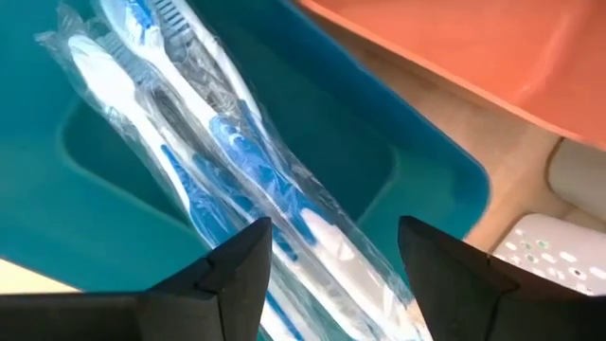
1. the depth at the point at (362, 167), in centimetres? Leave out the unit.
17.8
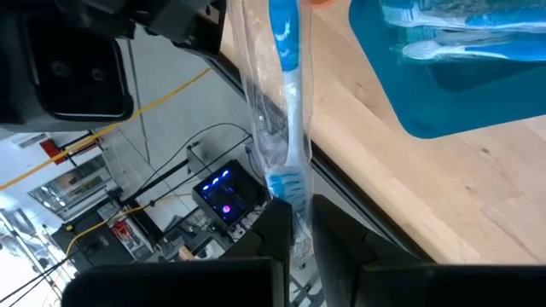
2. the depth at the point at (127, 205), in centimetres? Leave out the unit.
305.7
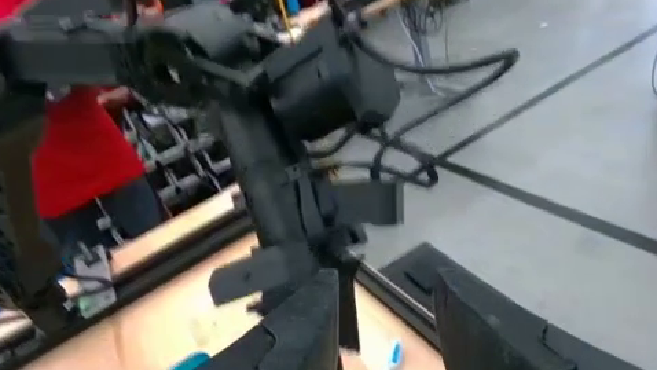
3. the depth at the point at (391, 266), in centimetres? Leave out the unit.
109.6
